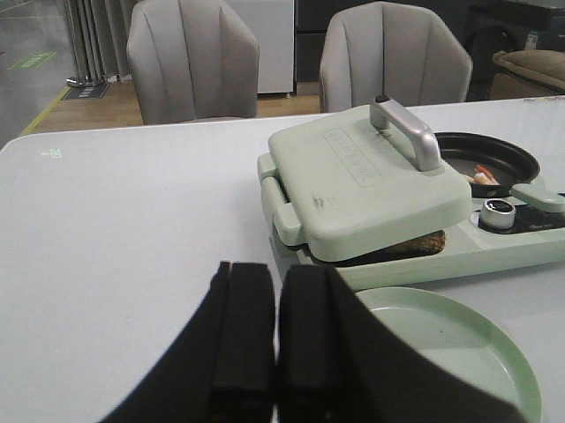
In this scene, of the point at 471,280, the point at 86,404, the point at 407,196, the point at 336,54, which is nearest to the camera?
the point at 86,404

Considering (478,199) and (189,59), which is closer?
(478,199)

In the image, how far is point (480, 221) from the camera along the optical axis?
0.471 m

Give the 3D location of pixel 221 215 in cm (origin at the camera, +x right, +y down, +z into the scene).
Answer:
(-8.7, 3.3, 60.4)

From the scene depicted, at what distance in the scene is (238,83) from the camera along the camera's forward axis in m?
1.706

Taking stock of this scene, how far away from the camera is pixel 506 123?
2.949 ft

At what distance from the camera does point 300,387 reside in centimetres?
7.6

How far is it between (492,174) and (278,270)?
0.976ft

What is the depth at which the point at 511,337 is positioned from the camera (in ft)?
1.363

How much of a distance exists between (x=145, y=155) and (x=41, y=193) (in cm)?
17.9

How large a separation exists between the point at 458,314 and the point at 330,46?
107.3 centimetres

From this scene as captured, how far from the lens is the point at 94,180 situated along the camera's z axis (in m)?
0.695

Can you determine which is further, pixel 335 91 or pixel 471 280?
pixel 335 91

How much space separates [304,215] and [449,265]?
155mm

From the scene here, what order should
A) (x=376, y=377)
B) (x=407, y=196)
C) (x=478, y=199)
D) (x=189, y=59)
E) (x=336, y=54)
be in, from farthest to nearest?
(x=189, y=59) > (x=336, y=54) > (x=478, y=199) > (x=407, y=196) > (x=376, y=377)

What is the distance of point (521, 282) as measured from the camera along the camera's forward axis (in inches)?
18.92

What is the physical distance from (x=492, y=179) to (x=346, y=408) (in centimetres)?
53.7

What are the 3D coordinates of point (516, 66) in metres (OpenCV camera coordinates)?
(0.919, -0.496, 1.726)

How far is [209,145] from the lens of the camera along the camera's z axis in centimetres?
81.2

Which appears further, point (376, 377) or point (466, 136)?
point (466, 136)

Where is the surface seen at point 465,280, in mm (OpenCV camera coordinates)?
(201, 98, 481)

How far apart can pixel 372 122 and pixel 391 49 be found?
0.969m

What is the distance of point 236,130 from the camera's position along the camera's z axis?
87.6 cm
